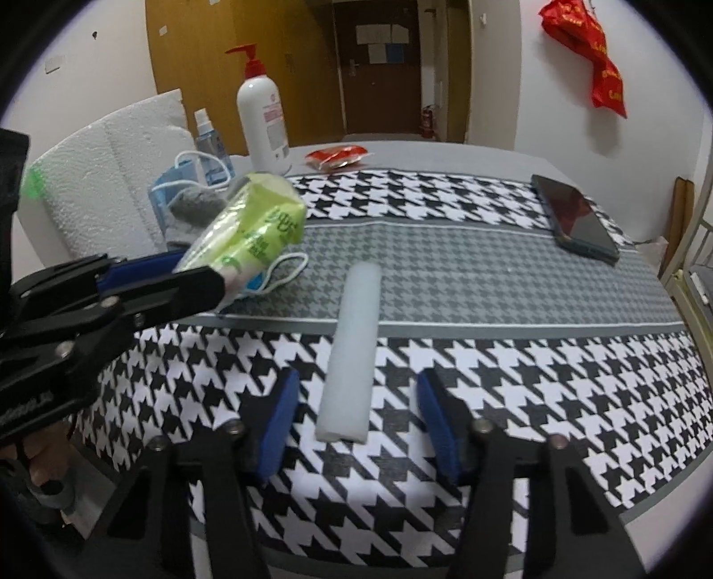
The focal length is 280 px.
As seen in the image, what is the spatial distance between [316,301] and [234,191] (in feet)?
0.341

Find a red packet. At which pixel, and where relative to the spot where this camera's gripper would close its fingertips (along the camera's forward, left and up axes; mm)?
(335, 156), offset (178, 28, 219)

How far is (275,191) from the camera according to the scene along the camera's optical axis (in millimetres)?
120

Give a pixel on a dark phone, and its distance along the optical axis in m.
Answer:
(575, 223), 0.199 m

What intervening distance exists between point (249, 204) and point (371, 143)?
373 mm

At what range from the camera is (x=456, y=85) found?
5.913ft

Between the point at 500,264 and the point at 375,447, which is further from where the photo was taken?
the point at 500,264

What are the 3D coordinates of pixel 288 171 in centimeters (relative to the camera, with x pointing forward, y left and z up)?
(34.7, 9.7, 18.6)

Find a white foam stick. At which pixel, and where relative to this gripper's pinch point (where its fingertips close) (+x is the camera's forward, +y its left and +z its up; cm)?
(354, 347), offset (0.5, 0.3, 1.4)

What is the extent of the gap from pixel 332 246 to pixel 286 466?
15.9cm

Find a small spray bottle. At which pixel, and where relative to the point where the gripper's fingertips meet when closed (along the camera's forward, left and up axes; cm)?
(207, 142), offset (17.6, 22.2, 27.2)

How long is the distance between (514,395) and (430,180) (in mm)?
257

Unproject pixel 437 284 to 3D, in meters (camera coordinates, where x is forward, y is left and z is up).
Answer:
(0.173, -0.052, 0.012)

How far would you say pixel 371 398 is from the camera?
12.2 centimetres

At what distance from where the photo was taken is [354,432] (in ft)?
0.351

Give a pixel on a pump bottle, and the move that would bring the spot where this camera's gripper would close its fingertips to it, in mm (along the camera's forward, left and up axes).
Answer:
(264, 116), offset (132, 115, 265)

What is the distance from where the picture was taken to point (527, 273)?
174 millimetres

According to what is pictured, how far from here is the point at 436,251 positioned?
19.6 centimetres

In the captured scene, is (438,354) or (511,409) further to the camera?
(438,354)

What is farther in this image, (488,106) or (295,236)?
(488,106)

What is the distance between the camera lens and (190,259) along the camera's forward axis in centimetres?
10.7

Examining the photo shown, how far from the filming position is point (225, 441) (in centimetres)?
6.6
